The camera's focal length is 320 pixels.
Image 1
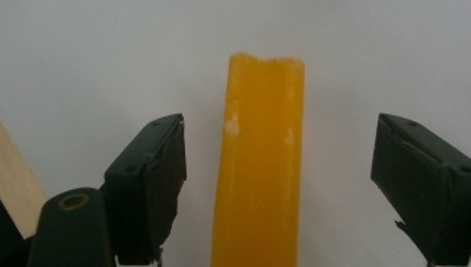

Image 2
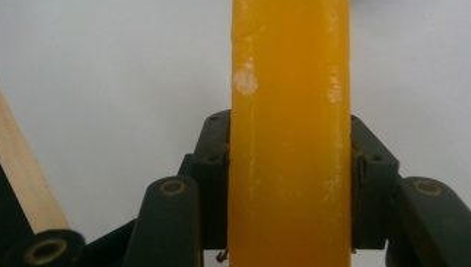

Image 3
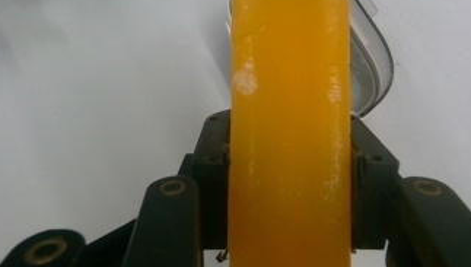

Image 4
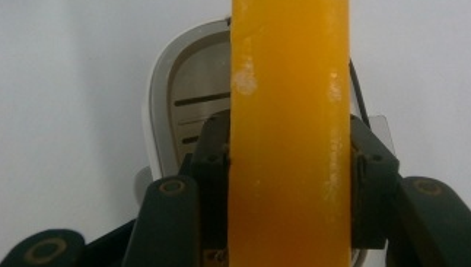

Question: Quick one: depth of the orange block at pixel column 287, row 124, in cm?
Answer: ~7.6 centimeters

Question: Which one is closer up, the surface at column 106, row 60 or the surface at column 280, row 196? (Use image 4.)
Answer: the surface at column 280, row 196

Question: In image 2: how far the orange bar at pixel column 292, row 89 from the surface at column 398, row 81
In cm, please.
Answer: ~17.6 centimeters

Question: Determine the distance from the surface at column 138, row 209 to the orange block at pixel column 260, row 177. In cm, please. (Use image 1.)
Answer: ~4.8 centimeters

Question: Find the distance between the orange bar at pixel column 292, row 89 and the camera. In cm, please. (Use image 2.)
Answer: ~7.5 centimeters

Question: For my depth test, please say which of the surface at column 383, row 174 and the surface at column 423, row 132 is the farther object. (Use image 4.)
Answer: the surface at column 423, row 132

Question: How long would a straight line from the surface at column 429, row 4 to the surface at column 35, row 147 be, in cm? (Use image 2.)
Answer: ~30.3 centimeters

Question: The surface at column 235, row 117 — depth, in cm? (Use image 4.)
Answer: ~7.8 centimeters

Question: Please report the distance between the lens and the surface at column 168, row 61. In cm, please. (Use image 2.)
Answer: ~23.1 centimeters

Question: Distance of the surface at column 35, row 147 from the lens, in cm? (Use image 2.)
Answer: ~22.7 centimeters

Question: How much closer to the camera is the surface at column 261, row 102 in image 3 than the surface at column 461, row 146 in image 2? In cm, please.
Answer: 12.9 centimeters

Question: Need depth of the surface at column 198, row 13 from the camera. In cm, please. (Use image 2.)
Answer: ~23.6 centimeters

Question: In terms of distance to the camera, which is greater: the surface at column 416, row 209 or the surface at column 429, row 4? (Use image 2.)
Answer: the surface at column 429, row 4

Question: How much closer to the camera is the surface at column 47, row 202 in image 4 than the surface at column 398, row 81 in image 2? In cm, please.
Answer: 3.6 centimeters

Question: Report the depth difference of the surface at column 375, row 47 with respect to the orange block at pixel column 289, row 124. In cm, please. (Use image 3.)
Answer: ~12.1 centimeters

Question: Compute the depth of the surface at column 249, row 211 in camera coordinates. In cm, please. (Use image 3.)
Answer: ~7.7 centimeters

